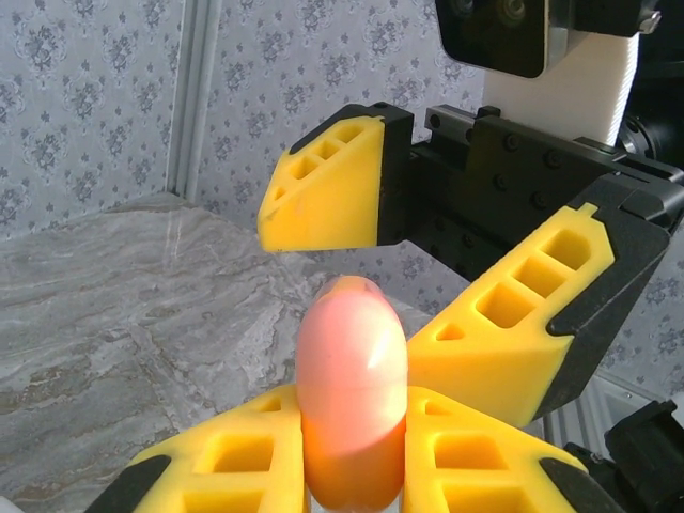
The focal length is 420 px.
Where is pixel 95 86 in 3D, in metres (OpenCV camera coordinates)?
(-0.339, -0.237, 0.577)

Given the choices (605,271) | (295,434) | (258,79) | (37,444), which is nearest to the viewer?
(295,434)

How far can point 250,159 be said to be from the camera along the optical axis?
0.779 meters

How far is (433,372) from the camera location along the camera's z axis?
9.2cm

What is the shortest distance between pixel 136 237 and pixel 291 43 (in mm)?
393

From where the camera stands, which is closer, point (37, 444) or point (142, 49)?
point (37, 444)

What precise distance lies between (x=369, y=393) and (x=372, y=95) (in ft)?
2.170

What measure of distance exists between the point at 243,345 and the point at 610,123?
17.33 inches

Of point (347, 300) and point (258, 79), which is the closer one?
point (347, 300)

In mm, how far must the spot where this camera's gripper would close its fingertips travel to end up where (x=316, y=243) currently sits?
85

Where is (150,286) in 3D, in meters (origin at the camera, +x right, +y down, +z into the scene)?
(-0.244, 0.039, 0.536)

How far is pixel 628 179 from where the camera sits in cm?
11.3

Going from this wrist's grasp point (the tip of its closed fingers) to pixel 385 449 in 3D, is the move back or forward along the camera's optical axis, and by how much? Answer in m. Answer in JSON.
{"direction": "back", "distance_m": 0.023}

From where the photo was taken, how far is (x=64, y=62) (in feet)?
1.710

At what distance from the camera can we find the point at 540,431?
529 mm

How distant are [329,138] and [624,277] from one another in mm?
110

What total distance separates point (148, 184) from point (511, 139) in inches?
29.40

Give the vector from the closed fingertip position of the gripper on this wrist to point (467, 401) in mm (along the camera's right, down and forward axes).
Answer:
(28, -1, 4)

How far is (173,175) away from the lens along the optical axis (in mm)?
807

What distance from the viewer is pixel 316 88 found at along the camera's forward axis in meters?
0.692

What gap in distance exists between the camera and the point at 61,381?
1.269 ft

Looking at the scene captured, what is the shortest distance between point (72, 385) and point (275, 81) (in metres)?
0.545

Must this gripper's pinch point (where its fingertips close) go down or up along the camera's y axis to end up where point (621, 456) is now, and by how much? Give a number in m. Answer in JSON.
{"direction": "down", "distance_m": 0.132}

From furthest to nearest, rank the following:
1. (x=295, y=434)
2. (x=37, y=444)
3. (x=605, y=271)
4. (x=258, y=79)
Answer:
(x=258, y=79)
(x=37, y=444)
(x=605, y=271)
(x=295, y=434)

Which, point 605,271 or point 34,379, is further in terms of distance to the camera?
point 34,379

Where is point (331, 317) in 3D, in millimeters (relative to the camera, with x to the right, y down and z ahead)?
(-1, 11, 76)

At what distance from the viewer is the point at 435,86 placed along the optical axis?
2.073ft
